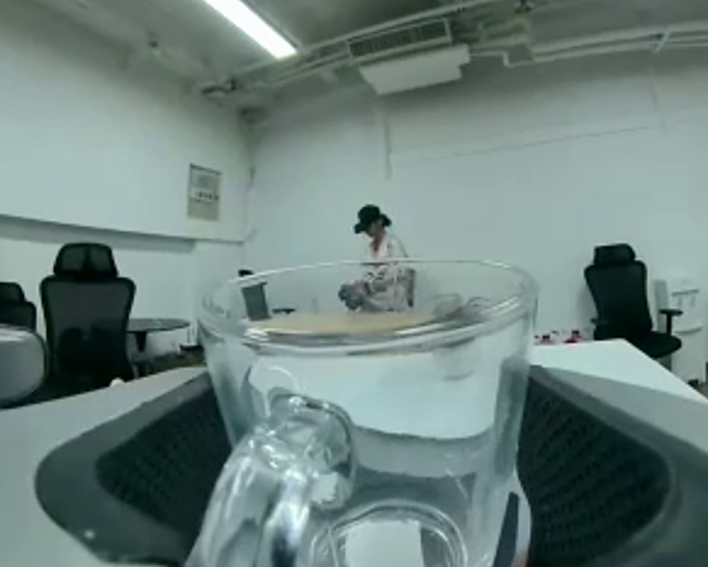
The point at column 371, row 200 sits 381 centimeters from the camera.
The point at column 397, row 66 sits 294 centimeters from the camera.
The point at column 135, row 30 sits 239 centimeters from the camera.
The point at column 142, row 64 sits 295 centimeters from the camera.
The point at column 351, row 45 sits 285 centimeters from the camera.
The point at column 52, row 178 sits 243 centimeters from the camera.
